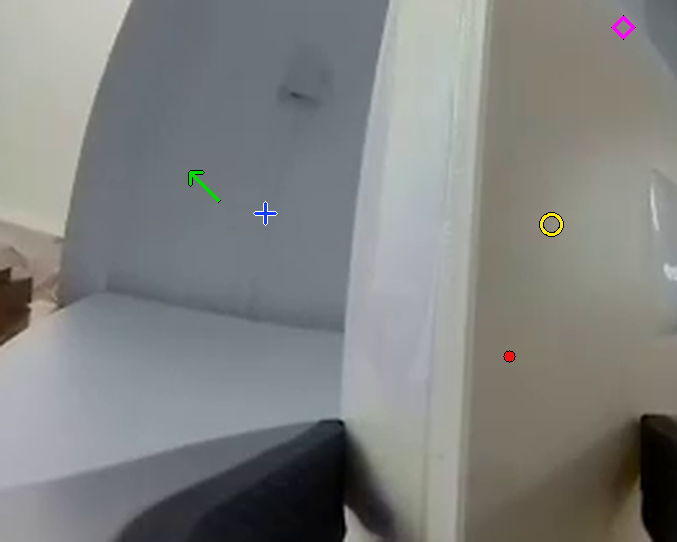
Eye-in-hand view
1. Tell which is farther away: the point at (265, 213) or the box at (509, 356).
the point at (265, 213)
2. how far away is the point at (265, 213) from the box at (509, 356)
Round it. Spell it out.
eighty-one centimetres
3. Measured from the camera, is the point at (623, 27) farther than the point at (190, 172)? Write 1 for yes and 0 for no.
0
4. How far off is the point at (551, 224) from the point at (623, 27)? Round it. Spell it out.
eight centimetres
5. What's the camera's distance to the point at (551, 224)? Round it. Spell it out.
seven centimetres
